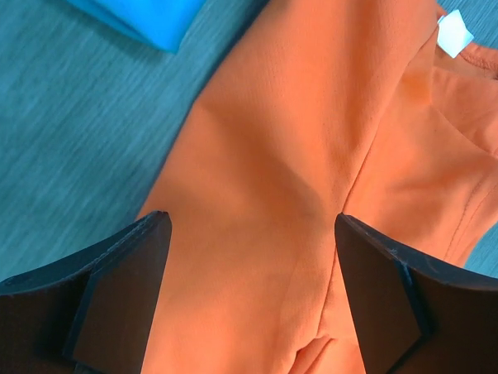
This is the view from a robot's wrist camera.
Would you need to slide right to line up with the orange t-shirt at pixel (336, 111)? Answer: yes
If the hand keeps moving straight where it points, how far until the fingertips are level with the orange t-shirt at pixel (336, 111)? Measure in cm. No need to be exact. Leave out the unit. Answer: 4
